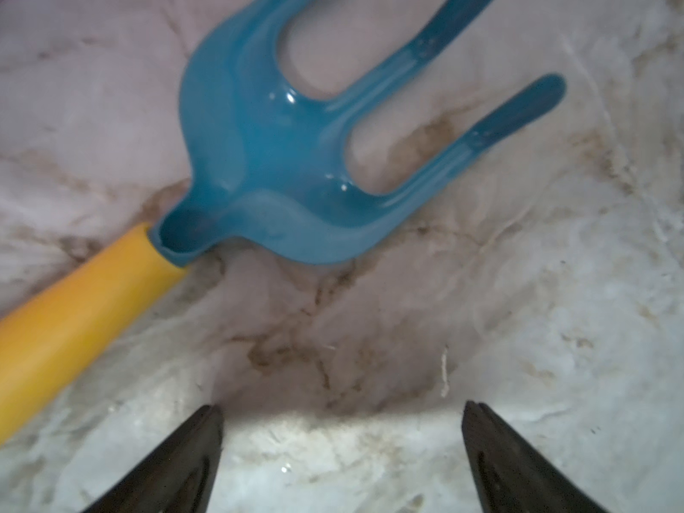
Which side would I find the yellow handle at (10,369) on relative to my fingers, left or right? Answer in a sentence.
The yellow handle at (10,369) is positioned to the gripper's left.
